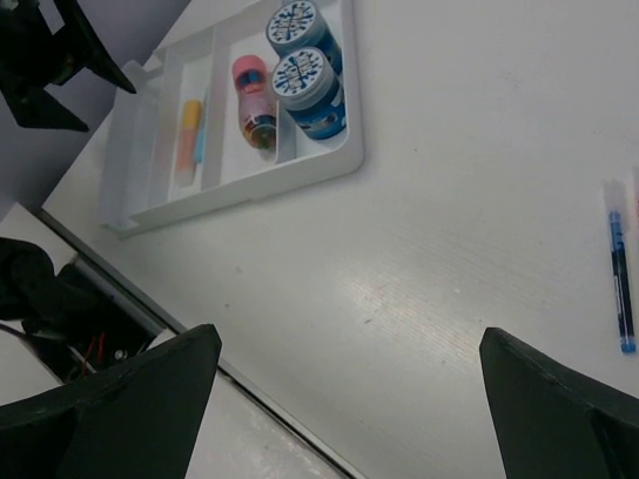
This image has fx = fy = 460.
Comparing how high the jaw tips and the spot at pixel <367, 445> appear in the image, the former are higher.
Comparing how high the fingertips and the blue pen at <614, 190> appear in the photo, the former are lower.
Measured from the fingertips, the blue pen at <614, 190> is 322 mm away.
